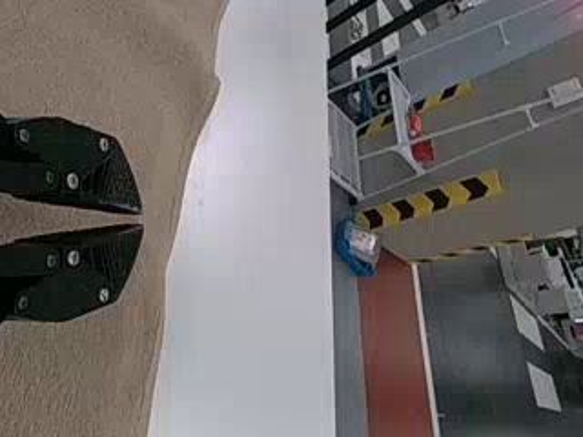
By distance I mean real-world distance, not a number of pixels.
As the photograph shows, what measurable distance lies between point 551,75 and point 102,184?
239.1 centimetres

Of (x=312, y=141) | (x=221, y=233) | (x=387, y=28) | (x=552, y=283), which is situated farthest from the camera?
(x=552, y=283)

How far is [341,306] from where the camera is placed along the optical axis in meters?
2.030

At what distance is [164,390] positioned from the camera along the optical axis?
0.254 metres

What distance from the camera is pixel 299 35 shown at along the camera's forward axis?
57.2 cm

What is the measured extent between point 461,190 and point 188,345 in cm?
204.4

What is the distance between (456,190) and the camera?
2.084 metres

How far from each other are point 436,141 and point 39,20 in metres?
2.244

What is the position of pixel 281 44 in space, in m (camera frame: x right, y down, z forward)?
(-0.014, -0.233, 0.526)

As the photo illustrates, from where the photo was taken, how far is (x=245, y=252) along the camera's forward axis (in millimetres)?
354

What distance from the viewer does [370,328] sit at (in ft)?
7.292

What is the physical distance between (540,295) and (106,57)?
855.2cm

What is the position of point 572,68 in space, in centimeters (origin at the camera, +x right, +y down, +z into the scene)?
(135.3, -72.5, 194.4)

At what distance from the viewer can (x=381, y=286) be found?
2498mm

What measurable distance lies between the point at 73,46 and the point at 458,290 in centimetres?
412.1

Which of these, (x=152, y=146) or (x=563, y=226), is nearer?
(x=152, y=146)

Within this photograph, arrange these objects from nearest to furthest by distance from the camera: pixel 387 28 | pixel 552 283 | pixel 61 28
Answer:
pixel 61 28 → pixel 387 28 → pixel 552 283

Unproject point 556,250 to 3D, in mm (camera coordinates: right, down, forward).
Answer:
(5466, 659, 8349)

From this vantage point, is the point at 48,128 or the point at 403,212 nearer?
the point at 48,128

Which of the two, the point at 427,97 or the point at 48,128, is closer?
the point at 48,128

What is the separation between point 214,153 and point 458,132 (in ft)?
6.938

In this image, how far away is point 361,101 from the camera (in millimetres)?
2761

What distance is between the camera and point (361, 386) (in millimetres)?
1977
